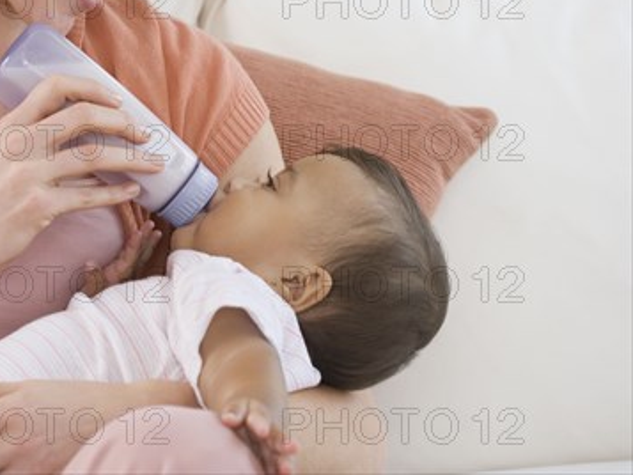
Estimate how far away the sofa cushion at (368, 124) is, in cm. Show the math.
Endpoints: (233, 56), (497, 123)
True size ≈ 19.9 cm
Apparent size = √((497 - 233)² + (123 - 56)²) = 272 px
Focal length ≈ 3170 px
Distance from the camera = focal length × true size / apparent size = 3170 × 19.9 / 272 = 231.9 cm
